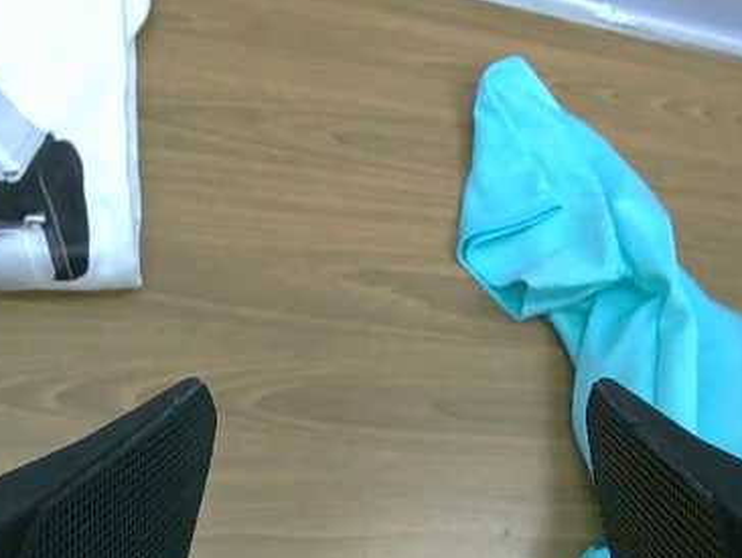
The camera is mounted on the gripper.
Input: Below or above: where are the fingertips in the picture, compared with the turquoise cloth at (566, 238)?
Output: The fingertips appear below the turquoise cloth at (566, 238) in the picture.
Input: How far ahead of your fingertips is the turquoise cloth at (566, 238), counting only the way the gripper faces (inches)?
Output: Still 9.6 inches.
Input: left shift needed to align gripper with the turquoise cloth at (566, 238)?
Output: No
